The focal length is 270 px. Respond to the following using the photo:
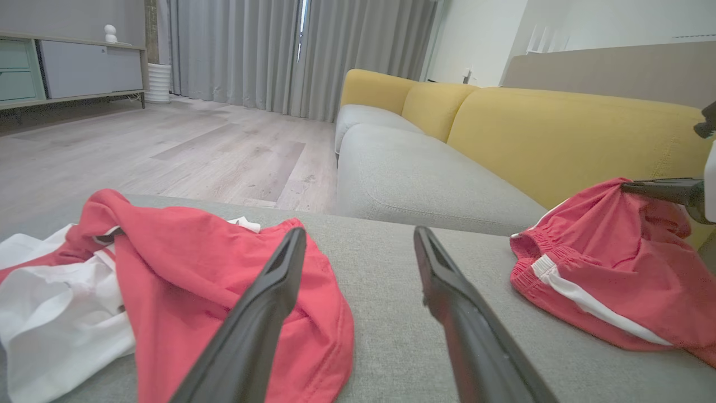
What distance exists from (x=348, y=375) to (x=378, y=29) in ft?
11.987

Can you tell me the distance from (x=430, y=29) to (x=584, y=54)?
246.3cm

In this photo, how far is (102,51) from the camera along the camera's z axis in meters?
1.743

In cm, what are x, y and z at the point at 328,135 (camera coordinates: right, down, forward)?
(-29.1, -77.7, 269.7)

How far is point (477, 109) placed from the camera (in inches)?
52.47

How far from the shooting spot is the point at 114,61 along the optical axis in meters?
1.869

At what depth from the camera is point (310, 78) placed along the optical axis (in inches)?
128.04

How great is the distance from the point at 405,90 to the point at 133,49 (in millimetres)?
2248

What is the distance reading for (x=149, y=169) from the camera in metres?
1.264

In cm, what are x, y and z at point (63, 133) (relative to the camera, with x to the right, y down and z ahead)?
(-167.4, -45.8, 146.6)

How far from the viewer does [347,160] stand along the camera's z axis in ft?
3.364

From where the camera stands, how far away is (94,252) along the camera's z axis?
6.93 inches

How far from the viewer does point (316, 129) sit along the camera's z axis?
2858mm

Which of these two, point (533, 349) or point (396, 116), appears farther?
point (396, 116)

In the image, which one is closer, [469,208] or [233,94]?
[469,208]

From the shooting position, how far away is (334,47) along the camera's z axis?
10.267 feet

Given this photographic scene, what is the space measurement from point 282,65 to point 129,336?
359.2 centimetres

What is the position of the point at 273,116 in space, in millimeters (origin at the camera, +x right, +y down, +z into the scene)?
(-966, -1115, 3104)

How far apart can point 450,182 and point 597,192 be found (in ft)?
1.242

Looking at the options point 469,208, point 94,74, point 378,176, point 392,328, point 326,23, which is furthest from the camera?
point 326,23

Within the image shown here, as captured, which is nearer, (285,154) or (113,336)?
(113,336)

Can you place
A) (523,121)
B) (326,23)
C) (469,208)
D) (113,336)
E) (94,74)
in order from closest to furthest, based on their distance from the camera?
(113,336) → (469,208) → (523,121) → (94,74) → (326,23)

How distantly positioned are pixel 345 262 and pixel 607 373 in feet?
0.837
